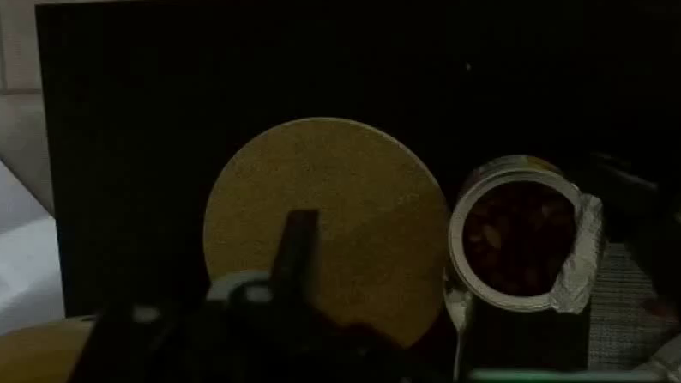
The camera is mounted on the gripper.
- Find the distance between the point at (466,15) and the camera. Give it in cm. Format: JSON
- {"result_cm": 40.3}
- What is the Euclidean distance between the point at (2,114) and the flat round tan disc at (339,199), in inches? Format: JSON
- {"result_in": 45.2}
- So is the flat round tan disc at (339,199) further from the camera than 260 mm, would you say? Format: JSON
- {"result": true}
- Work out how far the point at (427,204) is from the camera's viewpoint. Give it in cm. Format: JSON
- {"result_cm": 42.6}
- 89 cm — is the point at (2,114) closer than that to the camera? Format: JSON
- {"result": false}
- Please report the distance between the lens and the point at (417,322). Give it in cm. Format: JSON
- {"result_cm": 44.3}
